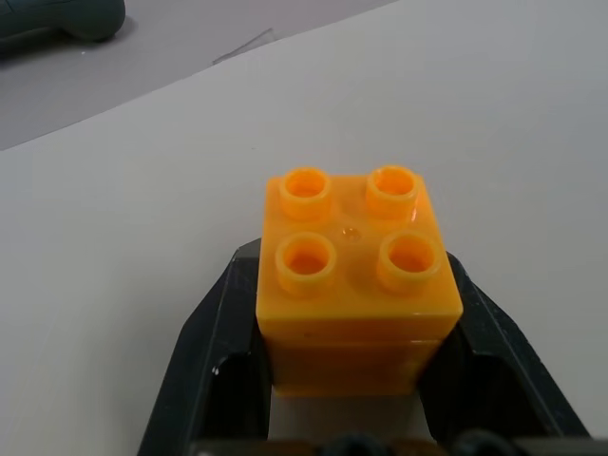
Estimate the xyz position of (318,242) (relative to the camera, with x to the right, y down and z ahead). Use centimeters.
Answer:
(0.2, 0.2, 6.2)

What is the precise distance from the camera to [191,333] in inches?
2.47

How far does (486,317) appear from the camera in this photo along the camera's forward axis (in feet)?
0.219

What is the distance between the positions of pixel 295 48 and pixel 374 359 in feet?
0.565

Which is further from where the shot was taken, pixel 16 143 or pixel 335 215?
pixel 16 143

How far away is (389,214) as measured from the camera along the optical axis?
0.232 feet

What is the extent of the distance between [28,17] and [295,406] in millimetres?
239

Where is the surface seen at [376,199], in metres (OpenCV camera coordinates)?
(0.014, -0.005, 0.070)

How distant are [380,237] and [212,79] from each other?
147 mm

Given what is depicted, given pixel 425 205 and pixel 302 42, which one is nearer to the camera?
pixel 425 205

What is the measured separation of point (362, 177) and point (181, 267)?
56mm

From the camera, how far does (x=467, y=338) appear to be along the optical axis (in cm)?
6.2

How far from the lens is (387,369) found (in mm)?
70

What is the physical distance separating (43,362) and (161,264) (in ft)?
0.118

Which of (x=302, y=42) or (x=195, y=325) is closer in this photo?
(x=195, y=325)

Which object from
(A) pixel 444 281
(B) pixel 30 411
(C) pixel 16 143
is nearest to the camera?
(A) pixel 444 281

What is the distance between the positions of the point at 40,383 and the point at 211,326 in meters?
0.057

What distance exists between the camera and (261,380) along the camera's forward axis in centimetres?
6.4

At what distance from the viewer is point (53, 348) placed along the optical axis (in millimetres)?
93

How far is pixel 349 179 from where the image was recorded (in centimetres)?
7.9

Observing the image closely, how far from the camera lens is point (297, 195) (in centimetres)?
7.5

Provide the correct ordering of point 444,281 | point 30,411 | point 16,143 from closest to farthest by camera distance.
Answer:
point 444,281 → point 30,411 → point 16,143

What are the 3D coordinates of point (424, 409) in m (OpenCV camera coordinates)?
(0.024, 0.036, 0.074)
